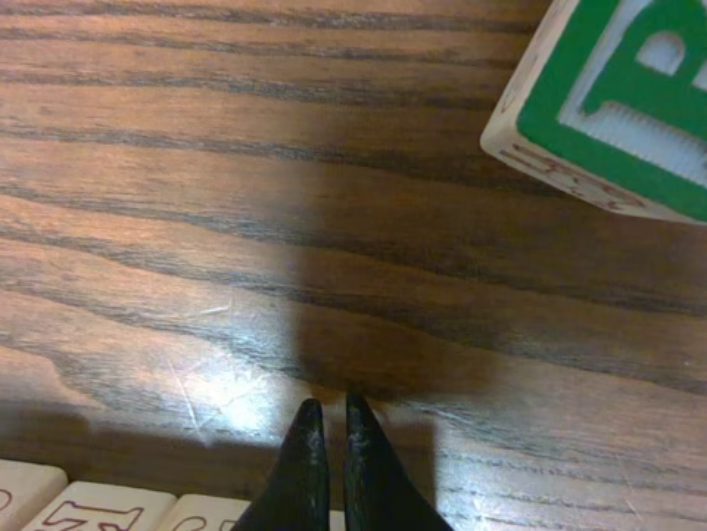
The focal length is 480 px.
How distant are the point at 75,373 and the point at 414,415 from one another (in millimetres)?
80

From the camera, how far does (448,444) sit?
0.104 meters

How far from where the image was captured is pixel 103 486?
0.373 feet

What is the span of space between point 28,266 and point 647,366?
0.446ft

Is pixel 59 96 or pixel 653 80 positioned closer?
pixel 653 80

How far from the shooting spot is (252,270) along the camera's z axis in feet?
0.335

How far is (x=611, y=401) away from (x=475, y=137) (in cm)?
5.9

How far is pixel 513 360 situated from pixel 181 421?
0.075 m

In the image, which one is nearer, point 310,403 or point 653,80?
point 653,80

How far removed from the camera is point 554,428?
101mm

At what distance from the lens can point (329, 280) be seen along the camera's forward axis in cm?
10.1

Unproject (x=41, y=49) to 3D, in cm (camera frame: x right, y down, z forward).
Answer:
(-6.8, -4.7, 9.8)

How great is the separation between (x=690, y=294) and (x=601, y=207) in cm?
2.5

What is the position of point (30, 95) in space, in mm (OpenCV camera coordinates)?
(-72, -38, 100)

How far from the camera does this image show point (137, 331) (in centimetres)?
10.7

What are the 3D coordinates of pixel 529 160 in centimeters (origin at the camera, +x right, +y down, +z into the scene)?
(2.8, -1.7, 7.8)

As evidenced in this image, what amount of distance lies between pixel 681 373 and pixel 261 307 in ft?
0.278

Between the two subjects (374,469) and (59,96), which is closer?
(374,469)

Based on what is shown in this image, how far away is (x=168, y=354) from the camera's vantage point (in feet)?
0.351

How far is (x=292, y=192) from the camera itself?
3.87 inches

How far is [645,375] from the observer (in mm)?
98
